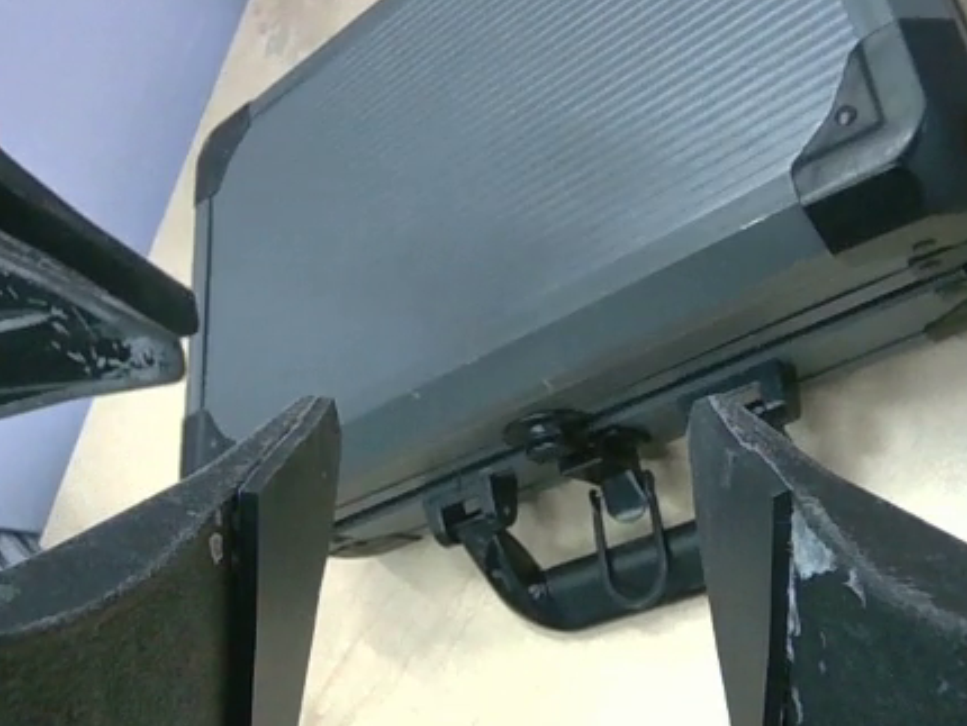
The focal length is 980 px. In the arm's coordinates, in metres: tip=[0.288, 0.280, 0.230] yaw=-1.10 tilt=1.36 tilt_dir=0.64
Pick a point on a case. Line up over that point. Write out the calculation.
Case: pixel (635, 180)
Going straight down, the gripper lands at: (963, 575)
Offset right in the image ≈ -0.048 m
Offset up in the image ≈ 0.114 m
Image right, in the arm's axes = (cos(yaw), sin(yaw)) = (cos(-1.10), sin(-1.10)) = (0.454, -0.891)
Image up, in the arm's axes = (-sin(yaw), cos(yaw)) = (0.891, 0.454)
Move = offset right · image right + offset up · image up = -0.048 · (0.454, -0.891) + 0.114 · (0.891, 0.454) = (0.080, 0.095) m
Goal = tip + move = (0.288, 0.280) + (0.080, 0.095) = (0.368, 0.375) m
Length of the move = √(0.080² + 0.095²) = 0.124 m
Lined up already (within 0.02 m)? 0.124 ≥ 0.02, so no
